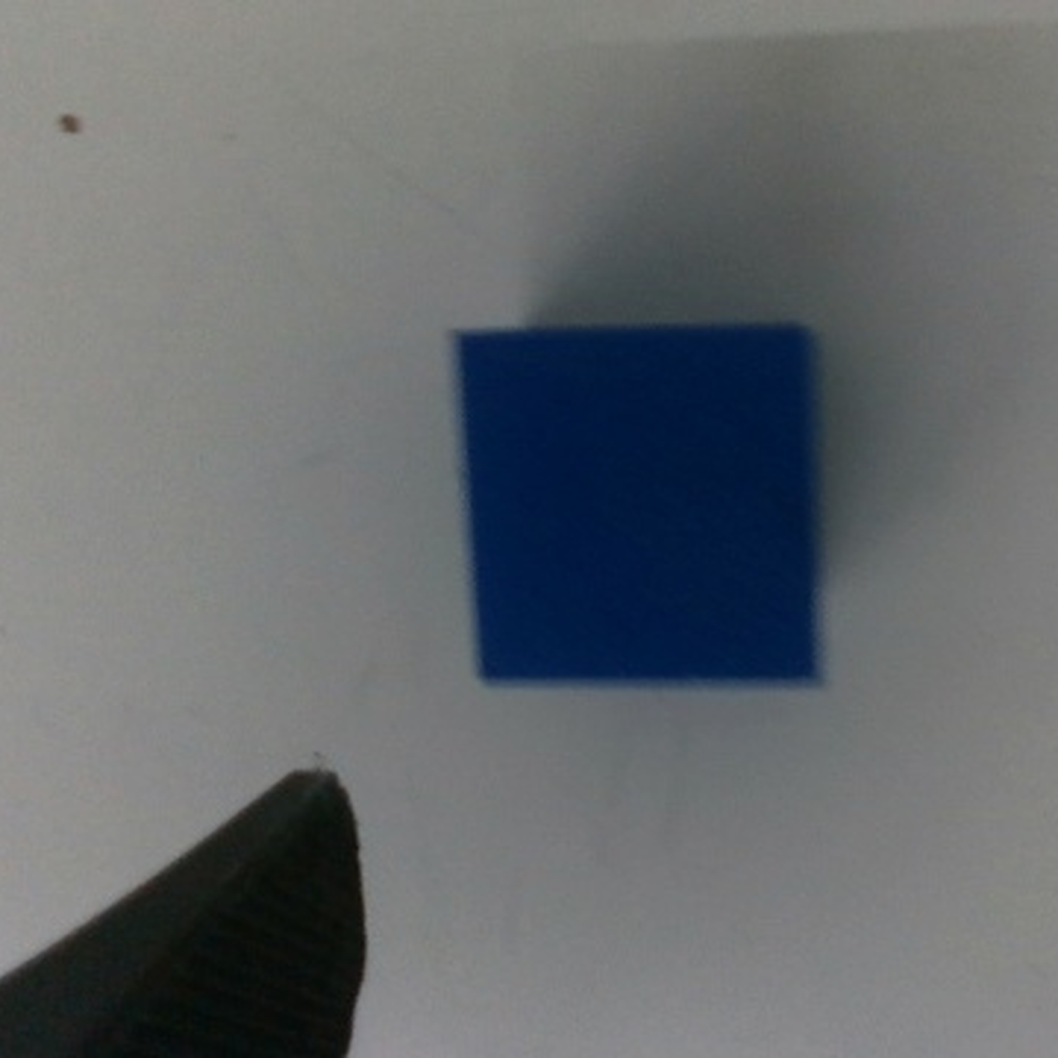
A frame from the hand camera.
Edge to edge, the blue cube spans 48mm.
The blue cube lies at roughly 185mm from the camera.
